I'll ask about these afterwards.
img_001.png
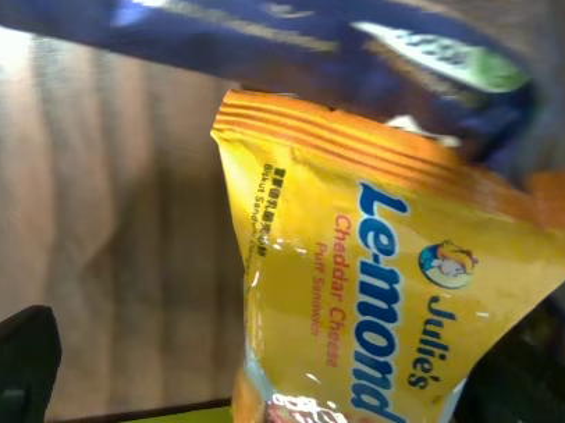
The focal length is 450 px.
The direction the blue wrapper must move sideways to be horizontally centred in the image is left.
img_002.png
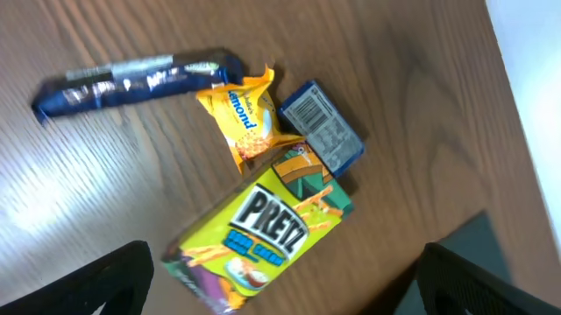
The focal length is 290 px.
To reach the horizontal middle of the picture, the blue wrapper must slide right.
